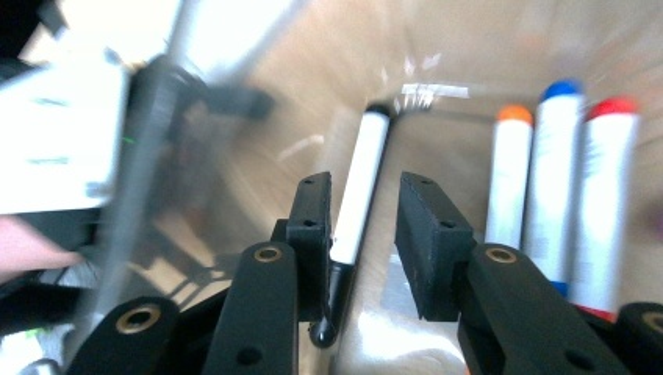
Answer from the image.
The distance from the camera to point (566, 71) is 0.170 meters.
The estimated distance from point (471, 327) to the white black-capped marker at (358, 188) is 0.117 meters.
Of the pair point (275, 139) and the white black-capped marker at (358, 188), the one farther out is point (275, 139).
Point (93, 113) appears at a camera distance of 0.122 meters.
Measured from the camera, the closer of point (541, 219) and point (471, 327) is point (471, 327).
The distance between the lens and point (372, 69) is 0.208 meters.
The straight-line distance between point (541, 219) and point (432, 52) is 0.109 meters.
As far as I can tell, point (432, 52) is 0.196 meters from the camera.
